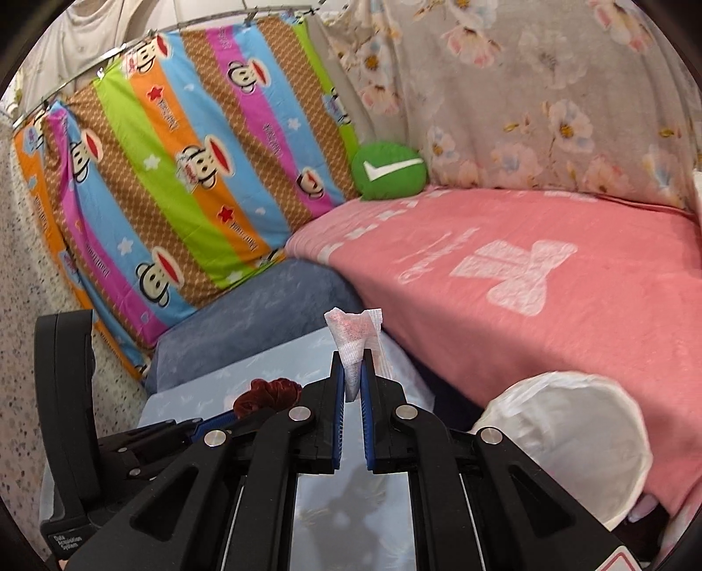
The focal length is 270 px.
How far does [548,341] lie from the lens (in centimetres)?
31.9

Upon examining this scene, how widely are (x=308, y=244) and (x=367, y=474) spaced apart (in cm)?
88.5

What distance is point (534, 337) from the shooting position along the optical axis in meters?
0.338

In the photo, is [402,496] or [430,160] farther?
[430,160]

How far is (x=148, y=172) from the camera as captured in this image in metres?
0.694

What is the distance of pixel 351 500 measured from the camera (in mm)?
266

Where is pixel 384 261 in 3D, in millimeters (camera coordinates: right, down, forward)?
(79, -87, 680)

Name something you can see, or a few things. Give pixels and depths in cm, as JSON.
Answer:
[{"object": "bin", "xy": [565, 440], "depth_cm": 31.1}]

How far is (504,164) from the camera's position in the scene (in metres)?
0.820

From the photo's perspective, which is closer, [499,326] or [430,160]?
[499,326]

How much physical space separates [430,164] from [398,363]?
1.000 meters

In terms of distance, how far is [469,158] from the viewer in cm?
93.9

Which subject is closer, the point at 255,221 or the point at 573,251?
the point at 573,251

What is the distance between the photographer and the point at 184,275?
0.905 meters

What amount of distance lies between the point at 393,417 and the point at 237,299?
3.297 ft

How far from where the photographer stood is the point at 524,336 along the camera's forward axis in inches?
13.81

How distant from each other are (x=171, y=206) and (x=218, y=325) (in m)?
0.475

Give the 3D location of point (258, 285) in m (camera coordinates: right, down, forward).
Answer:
(-0.369, -0.040, 1.022)
